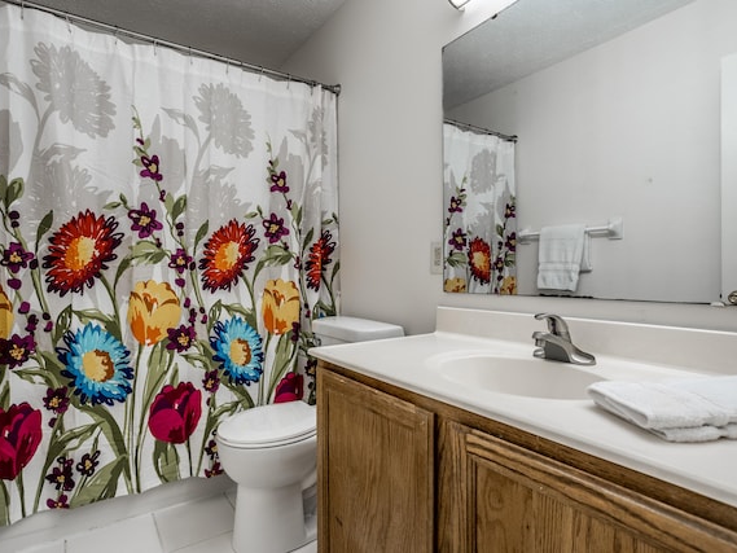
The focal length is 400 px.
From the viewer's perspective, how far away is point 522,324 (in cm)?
129

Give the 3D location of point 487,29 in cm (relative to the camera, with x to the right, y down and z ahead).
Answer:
(42, -87, 143)

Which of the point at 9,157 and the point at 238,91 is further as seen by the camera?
the point at 238,91

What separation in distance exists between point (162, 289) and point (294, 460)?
88cm

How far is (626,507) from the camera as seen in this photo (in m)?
0.56

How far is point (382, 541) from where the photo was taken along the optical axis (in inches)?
38.6

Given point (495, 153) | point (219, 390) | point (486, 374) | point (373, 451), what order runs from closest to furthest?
point (373, 451)
point (486, 374)
point (495, 153)
point (219, 390)

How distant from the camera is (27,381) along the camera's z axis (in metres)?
1.41

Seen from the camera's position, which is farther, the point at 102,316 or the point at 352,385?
the point at 102,316

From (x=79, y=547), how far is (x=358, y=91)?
90.3 inches

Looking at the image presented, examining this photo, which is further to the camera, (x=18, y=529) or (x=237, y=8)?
(x=237, y=8)

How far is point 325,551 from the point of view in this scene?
119cm

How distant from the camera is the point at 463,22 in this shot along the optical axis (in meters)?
1.50

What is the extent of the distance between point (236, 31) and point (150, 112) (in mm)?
971

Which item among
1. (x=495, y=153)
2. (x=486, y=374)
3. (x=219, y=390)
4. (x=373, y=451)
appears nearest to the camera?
(x=373, y=451)

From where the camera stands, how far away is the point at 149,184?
162 centimetres

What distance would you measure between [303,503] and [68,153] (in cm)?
171

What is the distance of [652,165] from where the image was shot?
1044 millimetres

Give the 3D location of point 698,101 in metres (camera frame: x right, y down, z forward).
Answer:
(0.77, -0.41, 0.97)

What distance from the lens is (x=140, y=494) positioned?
1.69 metres

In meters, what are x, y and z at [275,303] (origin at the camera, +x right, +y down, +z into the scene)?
(-0.45, 0.13, 1.93)

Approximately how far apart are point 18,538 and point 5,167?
137 centimetres

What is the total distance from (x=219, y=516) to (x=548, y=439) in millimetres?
1625
